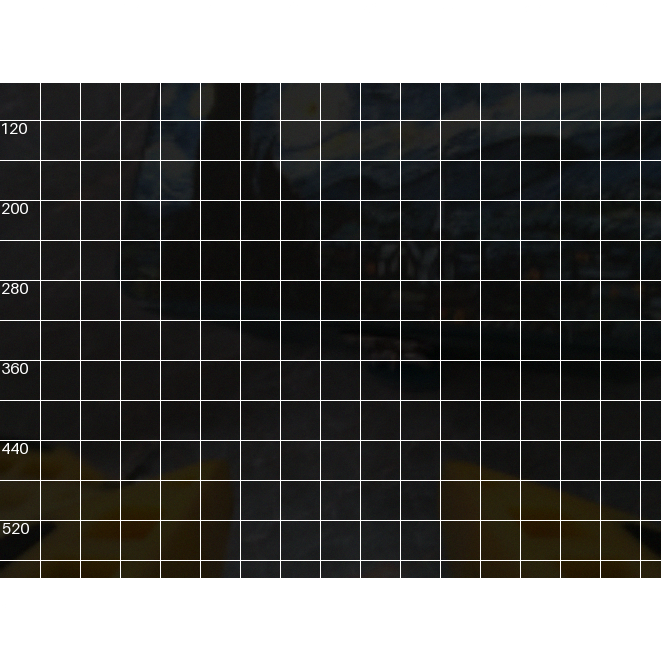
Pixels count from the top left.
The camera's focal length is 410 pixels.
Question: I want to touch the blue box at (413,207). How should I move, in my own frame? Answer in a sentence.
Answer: Shift 1.9 cm right, 5.6 cm up and 3.2 cm forward.

